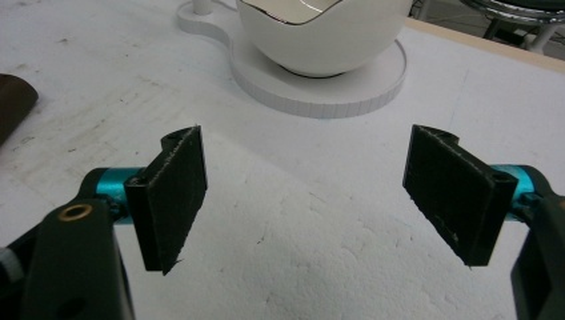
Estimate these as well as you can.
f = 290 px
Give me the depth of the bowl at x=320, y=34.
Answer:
19 centimeters
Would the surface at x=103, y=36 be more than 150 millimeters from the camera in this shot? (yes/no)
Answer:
yes
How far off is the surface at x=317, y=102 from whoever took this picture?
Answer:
23 centimeters
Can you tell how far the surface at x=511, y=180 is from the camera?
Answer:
7 centimeters
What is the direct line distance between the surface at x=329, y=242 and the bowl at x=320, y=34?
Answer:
13 centimeters
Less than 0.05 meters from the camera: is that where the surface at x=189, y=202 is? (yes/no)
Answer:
no
